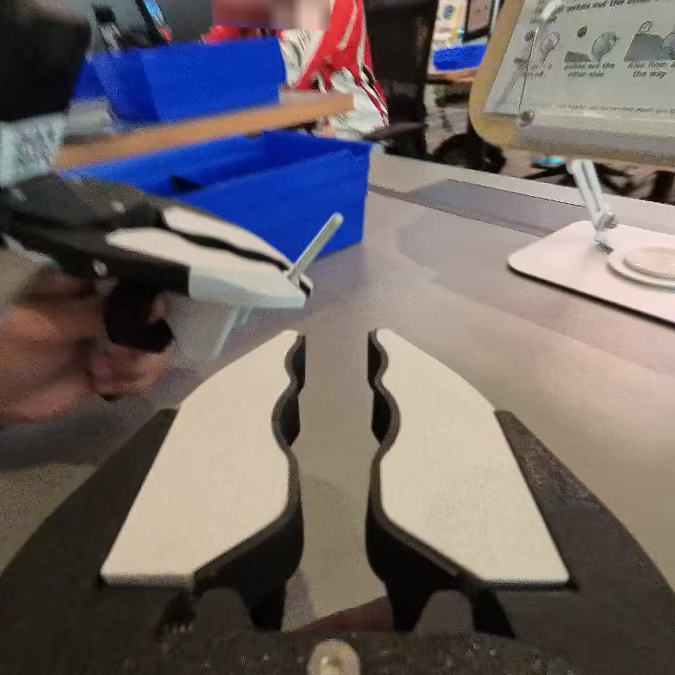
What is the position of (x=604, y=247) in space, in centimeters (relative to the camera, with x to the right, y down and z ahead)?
(26.8, -8.8, 44.4)

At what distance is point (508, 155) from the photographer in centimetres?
340.8

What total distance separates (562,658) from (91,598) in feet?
0.203

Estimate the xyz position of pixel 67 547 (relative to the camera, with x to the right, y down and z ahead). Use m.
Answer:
(-0.041, 0.032, 0.064)

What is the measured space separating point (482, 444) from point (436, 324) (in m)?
0.281

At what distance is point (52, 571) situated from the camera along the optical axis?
6.1cm

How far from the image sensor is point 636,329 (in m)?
0.330

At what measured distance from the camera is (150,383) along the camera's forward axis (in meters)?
0.269

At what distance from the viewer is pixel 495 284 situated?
1.330ft

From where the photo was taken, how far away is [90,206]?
21.7 centimetres

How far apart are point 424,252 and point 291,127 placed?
0.600m

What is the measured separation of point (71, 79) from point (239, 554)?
9.35 inches

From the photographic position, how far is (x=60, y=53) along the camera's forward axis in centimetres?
19.7

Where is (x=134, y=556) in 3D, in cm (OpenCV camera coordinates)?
(-3.0, 3.3, 6.3)

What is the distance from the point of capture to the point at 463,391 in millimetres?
99

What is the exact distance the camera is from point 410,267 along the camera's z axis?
0.453 m
